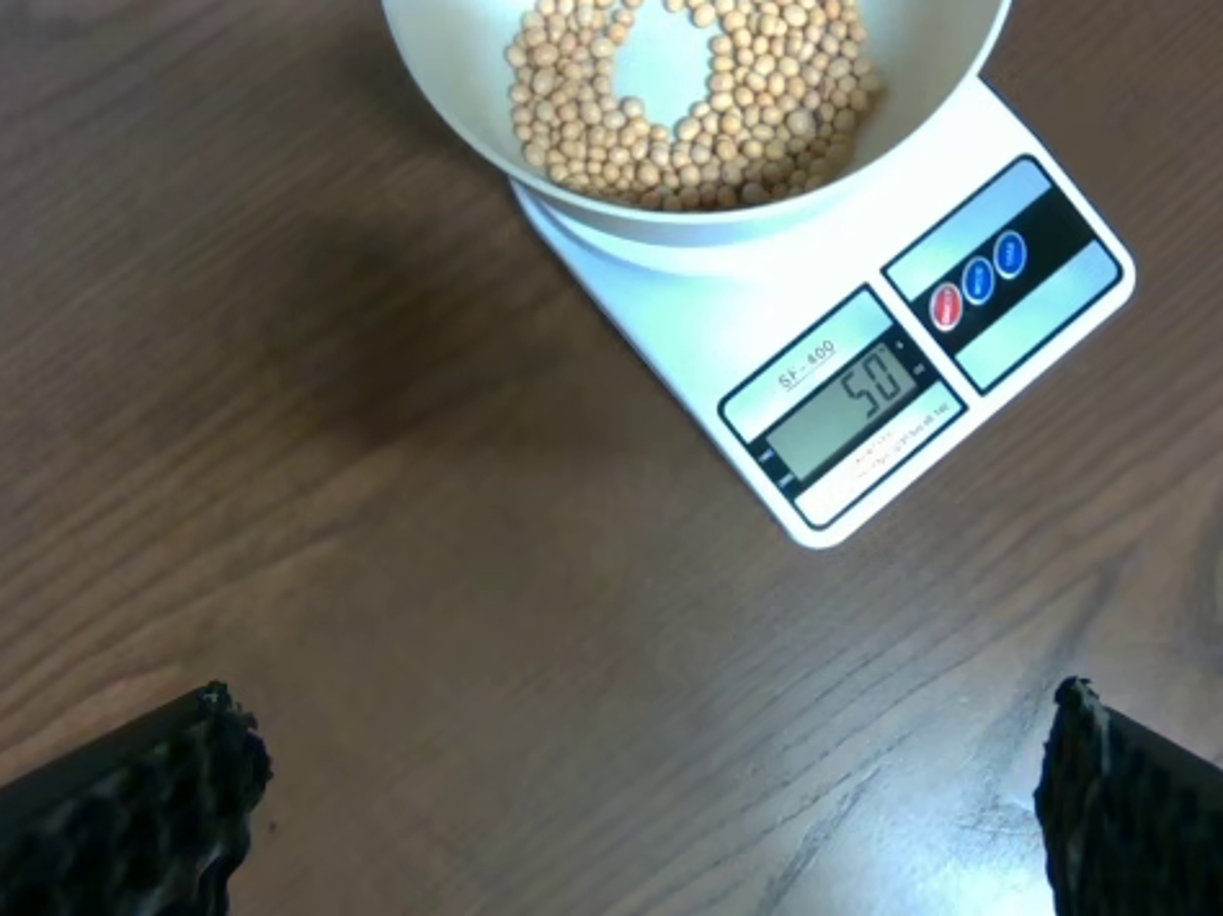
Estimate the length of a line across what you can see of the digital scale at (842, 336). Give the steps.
True size ≈ 15.5 cm
Opposite edges: (661, 377), (996, 98)
Size in pixels = √((996 − 661)² + (377 − 98)²) = 436 px
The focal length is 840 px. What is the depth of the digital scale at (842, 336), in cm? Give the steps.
Distance from the camera = focal length × true size / size in pixels = 840 × 15.5 / 436 = 29.9 cm
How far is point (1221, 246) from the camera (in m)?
0.309
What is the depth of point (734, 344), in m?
0.284
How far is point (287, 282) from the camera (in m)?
0.316
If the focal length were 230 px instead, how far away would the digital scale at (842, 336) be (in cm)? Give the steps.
Distance from the camera = focal length × true size / size in pixels = 230 × 15.5 / 436 = 8.2 cm
